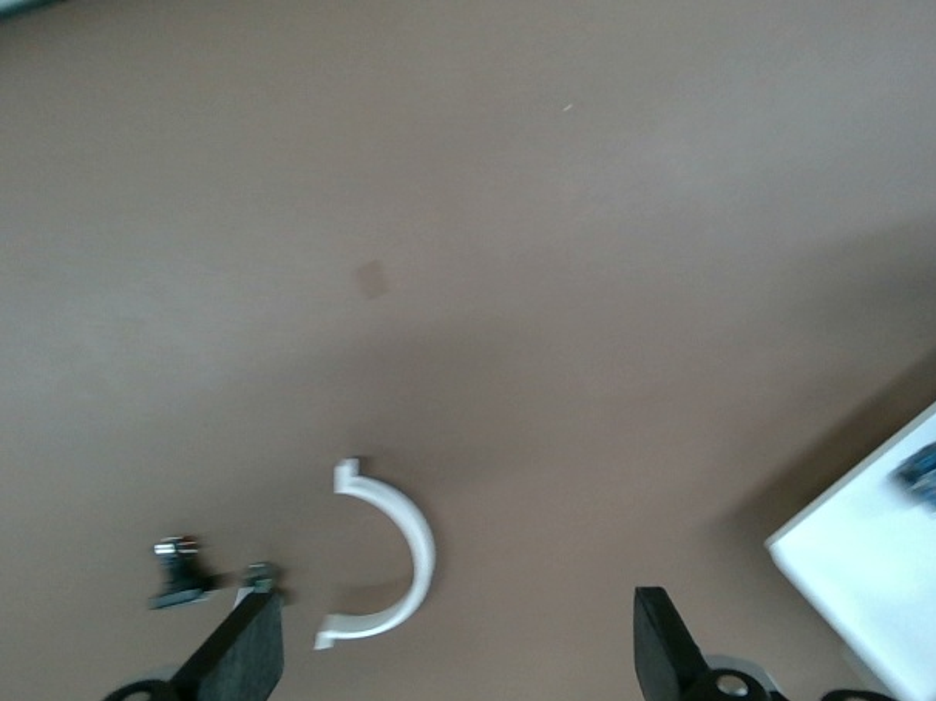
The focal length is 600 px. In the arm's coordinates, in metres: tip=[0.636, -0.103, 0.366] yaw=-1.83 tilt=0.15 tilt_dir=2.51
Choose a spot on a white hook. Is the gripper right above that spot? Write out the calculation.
White hook: at (376, 493)
Spot straight below the gripper: (509, 352)
Gap right in the image ≈ -0.125 m
Gap up in the image ≈ -0.128 m
Image right, in the arm's axes = (cos(yaw), sin(yaw)) = (cos(-1.83), sin(-1.83)) = (-0.256, -0.967)
Image up, in the arm's axes = (-sin(yaw), cos(yaw)) = (0.967, -0.256)
Move = gap right × image right + gap up × image up = -0.125 × (-0.256, -0.967) + (-0.128) × (0.967, -0.256) = (-0.092, 0.154) m
Target = tip + move = (0.636, -0.103) + (-0.092, 0.154) = (0.544, 0.051) m
Length of the move = √((-0.092)² + 0.154²) = 0.179 m
Lined up (within 0.02 m)? 0.179 ≥ 0.02, so no
